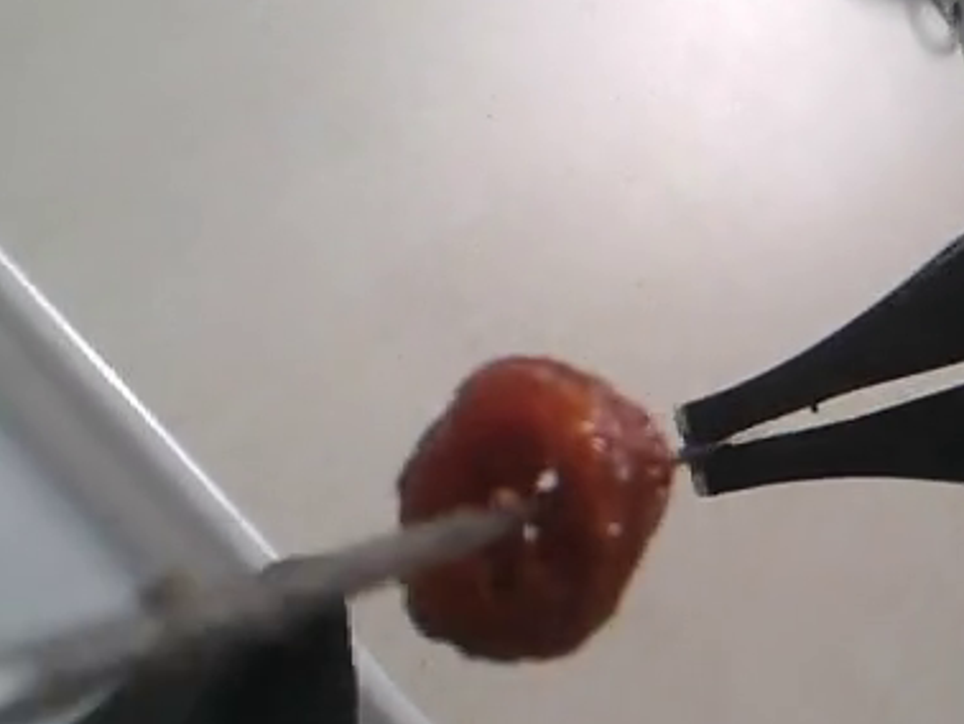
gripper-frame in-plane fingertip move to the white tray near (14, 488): 117 millimetres left, 41 millimetres down
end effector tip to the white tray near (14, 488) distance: 162 millimetres
